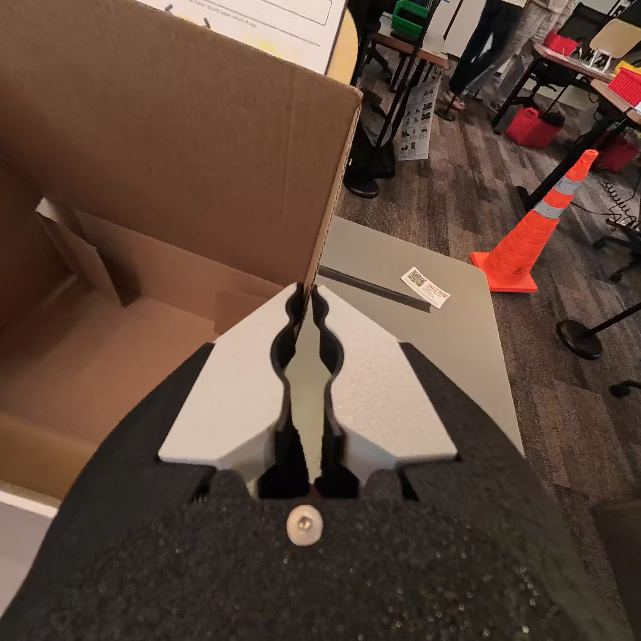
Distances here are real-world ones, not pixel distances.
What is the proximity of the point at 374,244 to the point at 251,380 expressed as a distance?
1.856 ft

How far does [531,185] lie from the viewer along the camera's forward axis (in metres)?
2.821

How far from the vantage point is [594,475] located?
1.246 meters

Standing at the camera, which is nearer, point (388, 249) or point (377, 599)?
point (377, 599)

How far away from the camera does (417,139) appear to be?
6.561 ft

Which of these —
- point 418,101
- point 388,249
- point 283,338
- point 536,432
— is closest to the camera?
point 283,338

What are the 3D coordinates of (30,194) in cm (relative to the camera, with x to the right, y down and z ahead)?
(-29.6, -12.9, 29.8)

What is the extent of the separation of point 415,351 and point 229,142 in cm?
16.3

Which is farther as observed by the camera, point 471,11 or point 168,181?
point 471,11

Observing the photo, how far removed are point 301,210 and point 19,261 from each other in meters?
0.325

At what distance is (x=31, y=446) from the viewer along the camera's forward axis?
0.280 meters

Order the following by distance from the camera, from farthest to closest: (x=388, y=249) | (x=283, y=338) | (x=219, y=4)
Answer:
(x=388, y=249) → (x=219, y=4) → (x=283, y=338)

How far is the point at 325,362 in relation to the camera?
0.365 feet

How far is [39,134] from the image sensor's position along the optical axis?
218mm

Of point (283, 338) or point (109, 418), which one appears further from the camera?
point (109, 418)

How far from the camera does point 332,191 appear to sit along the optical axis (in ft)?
0.494

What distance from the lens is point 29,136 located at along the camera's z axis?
0.730 feet

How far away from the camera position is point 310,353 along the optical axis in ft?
1.396

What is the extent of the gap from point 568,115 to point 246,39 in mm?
6332

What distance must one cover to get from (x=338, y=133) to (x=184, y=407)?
145mm

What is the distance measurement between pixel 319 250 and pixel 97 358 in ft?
1.083

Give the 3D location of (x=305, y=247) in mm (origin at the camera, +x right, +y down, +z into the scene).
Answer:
(-12, -59, 243)

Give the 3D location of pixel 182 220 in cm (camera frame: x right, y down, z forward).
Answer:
(-12.3, -8.9, 26.5)
